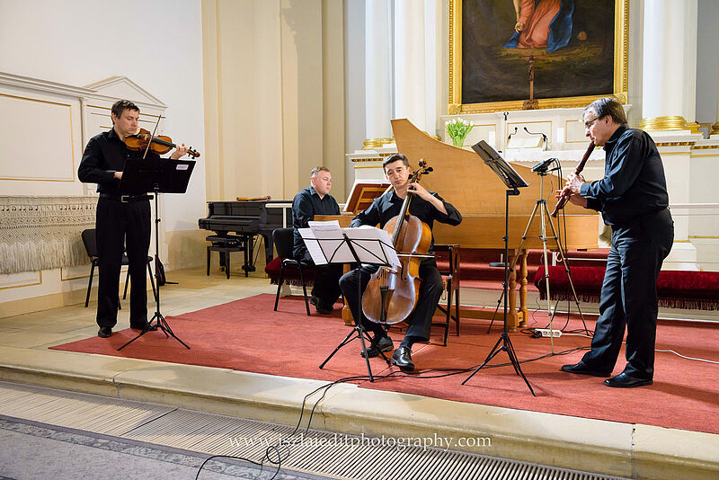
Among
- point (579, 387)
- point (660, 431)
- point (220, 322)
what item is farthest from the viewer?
point (220, 322)

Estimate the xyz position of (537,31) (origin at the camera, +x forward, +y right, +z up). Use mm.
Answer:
(7629, 2317, 2714)

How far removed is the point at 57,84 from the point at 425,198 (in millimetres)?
4331

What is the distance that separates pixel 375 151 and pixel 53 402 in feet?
17.8

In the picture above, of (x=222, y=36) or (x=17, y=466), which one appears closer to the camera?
(x=17, y=466)

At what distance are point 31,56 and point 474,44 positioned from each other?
5.31m

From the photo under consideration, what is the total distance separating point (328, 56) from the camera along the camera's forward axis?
9062 millimetres

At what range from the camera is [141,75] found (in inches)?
291

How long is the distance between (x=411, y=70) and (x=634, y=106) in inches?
112

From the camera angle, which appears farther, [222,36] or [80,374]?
[222,36]

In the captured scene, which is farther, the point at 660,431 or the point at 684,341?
the point at 684,341

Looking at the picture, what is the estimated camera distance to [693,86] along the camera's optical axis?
23.3 feet

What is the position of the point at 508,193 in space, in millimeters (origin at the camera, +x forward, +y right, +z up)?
(2955, 748, 233)

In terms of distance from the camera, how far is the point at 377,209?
4.04m

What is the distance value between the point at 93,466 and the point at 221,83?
7.34m

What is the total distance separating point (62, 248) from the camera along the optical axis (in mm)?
5664

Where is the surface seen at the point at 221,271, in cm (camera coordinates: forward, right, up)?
(809, -190, -44)

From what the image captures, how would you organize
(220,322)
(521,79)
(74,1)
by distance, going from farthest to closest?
1. (521,79)
2. (74,1)
3. (220,322)

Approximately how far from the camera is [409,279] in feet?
11.4

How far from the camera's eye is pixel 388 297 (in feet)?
11.4

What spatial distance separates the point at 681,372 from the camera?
10.8 ft

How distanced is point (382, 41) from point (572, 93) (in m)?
2.59

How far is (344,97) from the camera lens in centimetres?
902
